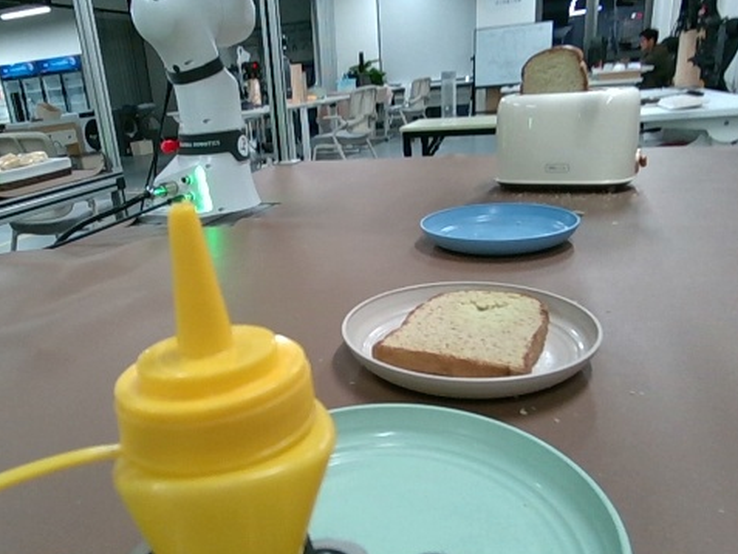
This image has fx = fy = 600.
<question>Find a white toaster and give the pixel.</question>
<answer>(570, 135)</answer>
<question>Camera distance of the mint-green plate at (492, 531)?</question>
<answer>About 11.4 in from the camera.</answer>
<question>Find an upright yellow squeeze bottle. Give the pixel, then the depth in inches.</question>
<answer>(222, 438), 4.0 in</answer>
